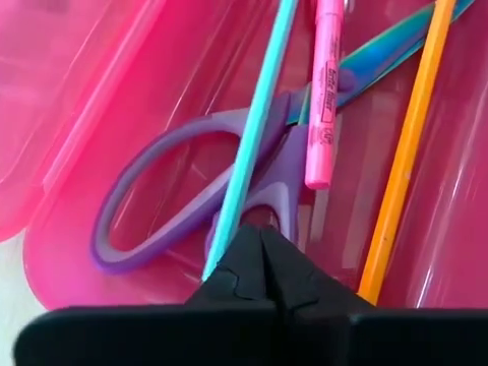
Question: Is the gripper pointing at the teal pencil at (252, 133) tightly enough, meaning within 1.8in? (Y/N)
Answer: Y

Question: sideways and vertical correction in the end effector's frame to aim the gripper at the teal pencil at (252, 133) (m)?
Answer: 0.004m to the left, 0.034m up

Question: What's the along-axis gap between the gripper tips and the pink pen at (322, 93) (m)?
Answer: 0.026m

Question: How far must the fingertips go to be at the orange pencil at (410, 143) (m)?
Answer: 0.064m

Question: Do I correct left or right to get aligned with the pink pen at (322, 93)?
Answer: Right

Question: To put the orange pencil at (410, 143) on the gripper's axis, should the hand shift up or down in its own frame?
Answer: Up

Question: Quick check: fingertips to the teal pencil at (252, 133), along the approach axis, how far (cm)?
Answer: 1.4cm

